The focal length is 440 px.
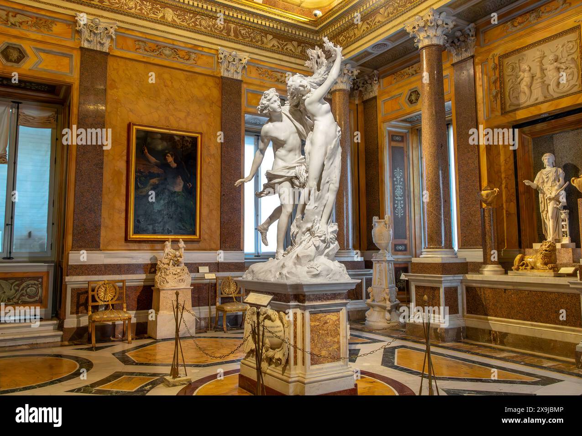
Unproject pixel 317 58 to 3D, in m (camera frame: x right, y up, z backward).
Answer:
(0.29, 1.73, -4.74)

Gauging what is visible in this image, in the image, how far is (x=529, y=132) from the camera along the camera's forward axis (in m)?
8.12

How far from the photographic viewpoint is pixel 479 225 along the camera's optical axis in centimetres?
833

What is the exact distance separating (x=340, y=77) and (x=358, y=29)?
1.08 m

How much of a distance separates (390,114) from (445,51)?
6.34 ft

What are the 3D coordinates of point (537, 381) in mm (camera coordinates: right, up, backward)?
(2719, -1802, -4827)

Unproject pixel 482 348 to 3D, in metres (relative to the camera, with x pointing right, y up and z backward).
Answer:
(2.91, -1.99, -6.66)

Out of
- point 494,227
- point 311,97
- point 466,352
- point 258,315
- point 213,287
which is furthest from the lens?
point 213,287

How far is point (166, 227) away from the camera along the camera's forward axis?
8.55 metres

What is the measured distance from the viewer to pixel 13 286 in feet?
26.0

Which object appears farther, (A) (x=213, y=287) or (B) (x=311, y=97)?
(A) (x=213, y=287)

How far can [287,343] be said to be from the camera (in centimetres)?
383

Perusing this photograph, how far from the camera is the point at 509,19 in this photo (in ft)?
26.6

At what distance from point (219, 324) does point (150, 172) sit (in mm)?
3298

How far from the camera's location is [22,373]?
529 centimetres

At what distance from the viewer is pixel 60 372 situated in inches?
209

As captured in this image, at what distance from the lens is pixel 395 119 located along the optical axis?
10.5 m

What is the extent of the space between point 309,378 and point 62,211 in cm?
695

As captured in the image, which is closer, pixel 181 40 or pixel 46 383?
pixel 46 383

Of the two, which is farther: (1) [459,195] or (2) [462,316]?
(1) [459,195]

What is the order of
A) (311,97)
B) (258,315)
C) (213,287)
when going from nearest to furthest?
(258,315), (311,97), (213,287)

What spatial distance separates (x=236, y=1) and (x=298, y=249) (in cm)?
739

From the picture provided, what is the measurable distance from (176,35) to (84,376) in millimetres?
6781
